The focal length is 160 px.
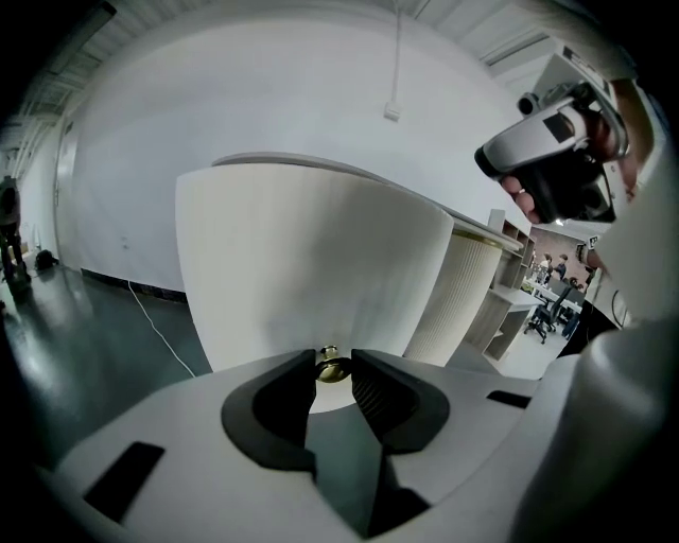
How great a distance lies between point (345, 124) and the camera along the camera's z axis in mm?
650

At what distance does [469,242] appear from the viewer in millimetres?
522

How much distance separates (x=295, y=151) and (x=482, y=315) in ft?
6.246

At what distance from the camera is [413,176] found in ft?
2.569

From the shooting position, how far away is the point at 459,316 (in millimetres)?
616

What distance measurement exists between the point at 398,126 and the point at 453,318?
1.040m

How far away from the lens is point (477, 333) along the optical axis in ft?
3.941

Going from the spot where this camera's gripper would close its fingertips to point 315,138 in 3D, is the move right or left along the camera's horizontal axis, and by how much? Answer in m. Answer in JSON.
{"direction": "left", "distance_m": 0.122}

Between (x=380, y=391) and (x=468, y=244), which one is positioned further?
(x=468, y=244)

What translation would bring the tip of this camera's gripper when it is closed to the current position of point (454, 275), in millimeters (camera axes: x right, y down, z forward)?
(491, -34, 490)

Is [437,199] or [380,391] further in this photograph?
[437,199]

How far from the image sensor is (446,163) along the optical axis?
772mm

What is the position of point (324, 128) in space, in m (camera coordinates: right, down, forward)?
(-0.072, -0.715, 0.647)

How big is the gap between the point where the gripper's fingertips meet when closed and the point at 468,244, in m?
0.674

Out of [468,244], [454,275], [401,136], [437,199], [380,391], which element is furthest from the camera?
[437,199]

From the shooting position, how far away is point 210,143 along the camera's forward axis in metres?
0.572

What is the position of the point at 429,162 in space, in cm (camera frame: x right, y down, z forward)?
(53.4, -63.7, 76.2)

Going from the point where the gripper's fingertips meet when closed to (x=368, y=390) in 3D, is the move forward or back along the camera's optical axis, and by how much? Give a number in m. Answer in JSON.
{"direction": "back", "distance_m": 0.027}

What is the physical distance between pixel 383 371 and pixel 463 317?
2.597 feet

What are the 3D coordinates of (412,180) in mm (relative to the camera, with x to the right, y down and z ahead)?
(418, -511, 791)

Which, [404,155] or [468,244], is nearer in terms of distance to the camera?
[468,244]

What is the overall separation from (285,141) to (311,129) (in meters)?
0.140

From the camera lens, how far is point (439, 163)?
77.0cm

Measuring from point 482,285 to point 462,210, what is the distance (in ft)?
2.014

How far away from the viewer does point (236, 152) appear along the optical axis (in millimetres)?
621

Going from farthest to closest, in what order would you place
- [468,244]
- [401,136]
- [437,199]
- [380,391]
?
[437,199] → [401,136] → [468,244] → [380,391]

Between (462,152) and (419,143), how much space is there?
0.353 m
